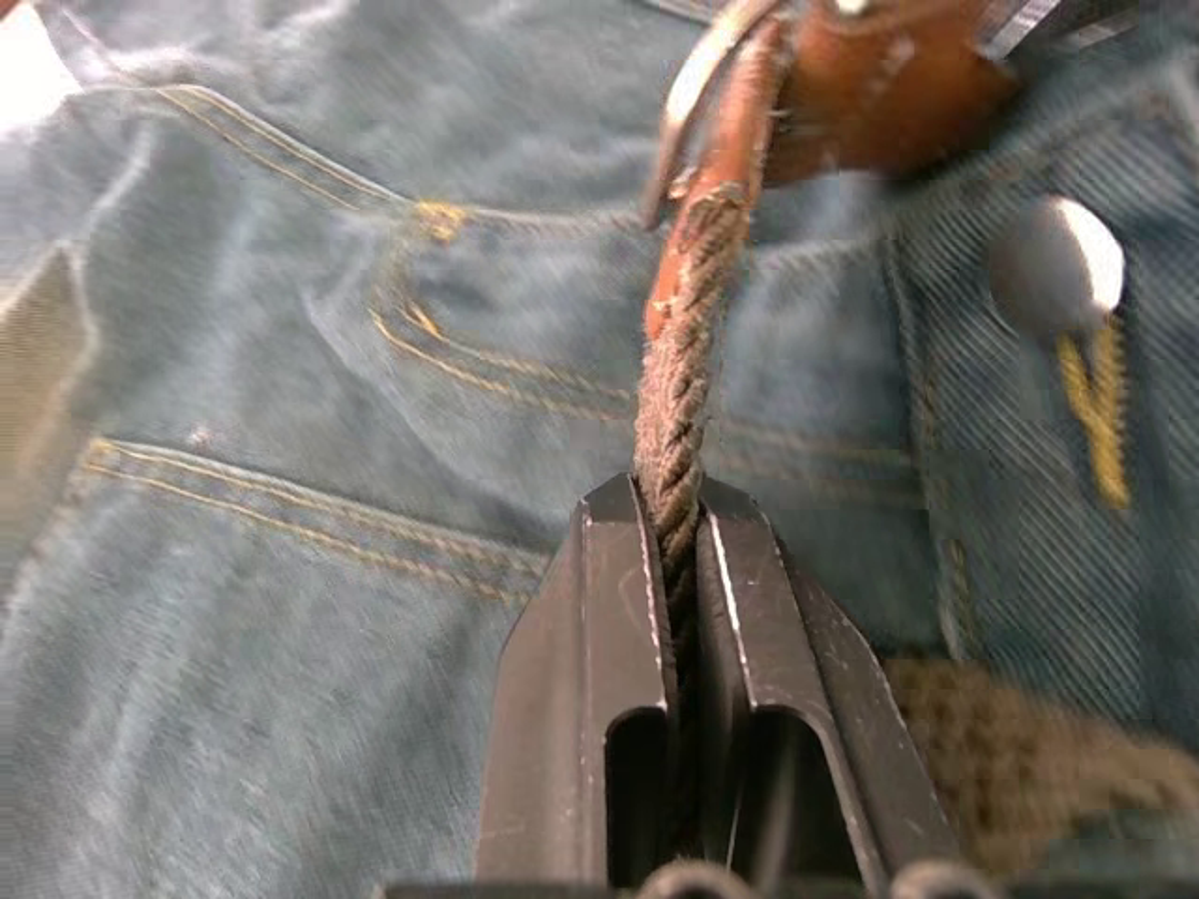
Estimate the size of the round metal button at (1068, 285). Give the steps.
Real size ≈ 1.9 cm
Edge pixels: (1007, 224), (1104, 321)
Apparent size = √((1104 − 1007)² + (321 − 224)²) = 137 px
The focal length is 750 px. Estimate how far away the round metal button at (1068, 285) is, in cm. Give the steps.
Distance from the camera = focal length × real size ÷ apparent size = 750 × 1.9 ÷ 137 = 10.4 cm
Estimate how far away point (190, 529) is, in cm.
16.0
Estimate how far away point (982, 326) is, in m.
0.105
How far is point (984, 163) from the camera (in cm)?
10.2
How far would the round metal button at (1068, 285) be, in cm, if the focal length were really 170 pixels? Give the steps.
Distance from the camera = focal length × real size ÷ apparent size = 170 × 1.9 ÷ 137 = 2.4 cm
